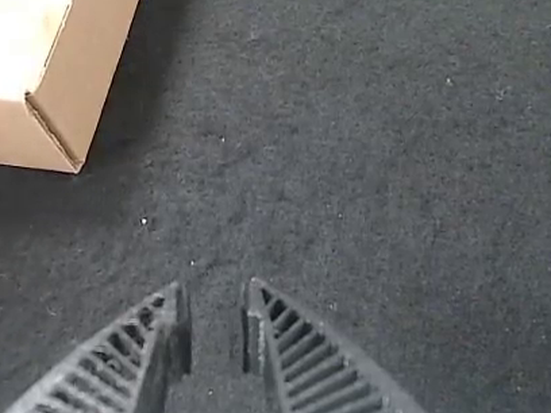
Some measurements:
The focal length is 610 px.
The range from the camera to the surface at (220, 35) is twenty-eight centimetres.
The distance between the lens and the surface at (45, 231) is twenty-four centimetres.
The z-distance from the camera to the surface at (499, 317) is twenty centimetres.
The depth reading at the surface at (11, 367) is twenty-one centimetres.
